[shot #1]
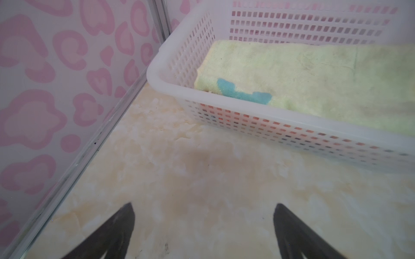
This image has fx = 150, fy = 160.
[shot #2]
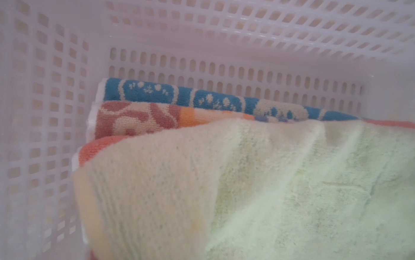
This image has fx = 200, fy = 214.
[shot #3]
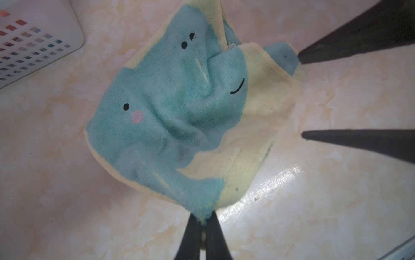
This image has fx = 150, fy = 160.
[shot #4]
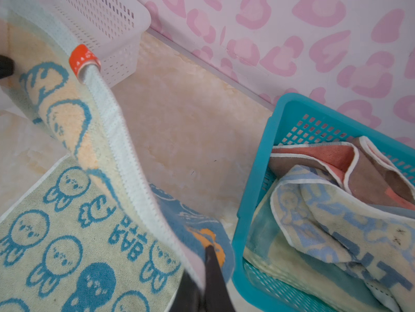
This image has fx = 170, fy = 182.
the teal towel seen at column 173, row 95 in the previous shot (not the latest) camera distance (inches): 6.9
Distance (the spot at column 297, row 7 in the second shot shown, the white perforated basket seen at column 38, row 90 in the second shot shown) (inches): 6.9
